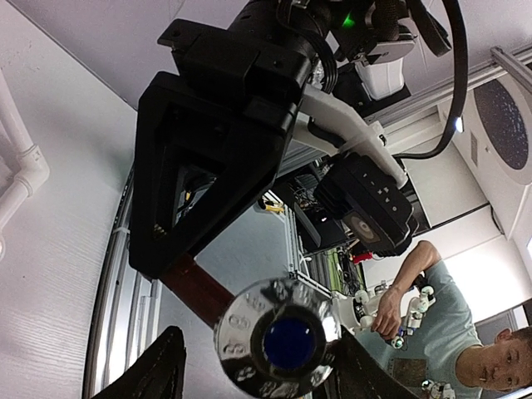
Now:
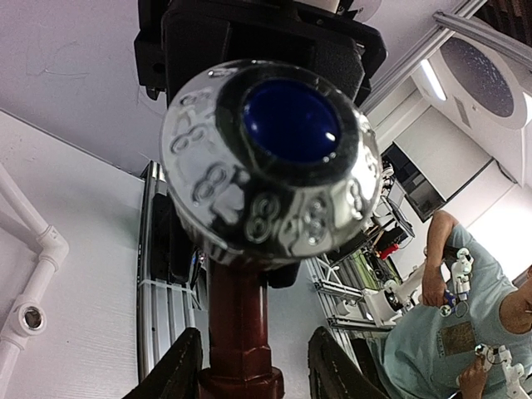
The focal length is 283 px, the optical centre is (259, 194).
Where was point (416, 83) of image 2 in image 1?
[438, 109]
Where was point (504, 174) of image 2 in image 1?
[494, 222]
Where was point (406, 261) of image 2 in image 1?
[376, 273]
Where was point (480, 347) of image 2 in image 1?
[427, 383]
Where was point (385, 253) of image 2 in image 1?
[358, 259]
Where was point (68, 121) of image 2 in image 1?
[86, 39]
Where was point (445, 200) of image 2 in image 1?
[430, 227]
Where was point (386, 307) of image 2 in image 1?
[351, 315]
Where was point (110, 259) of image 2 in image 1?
[91, 196]
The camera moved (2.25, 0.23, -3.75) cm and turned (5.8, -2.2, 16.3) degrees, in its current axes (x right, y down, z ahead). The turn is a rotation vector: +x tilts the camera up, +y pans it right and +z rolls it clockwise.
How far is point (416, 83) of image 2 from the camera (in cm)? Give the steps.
Same point in image 1: (438, 109)
Lens distortion: too large to triangulate
Estimated depth ≈ 470.8 cm
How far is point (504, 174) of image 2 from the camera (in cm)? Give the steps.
Same point in image 1: (494, 222)
Lens distortion: too large to triangulate
Estimated depth ≈ 344.5 cm
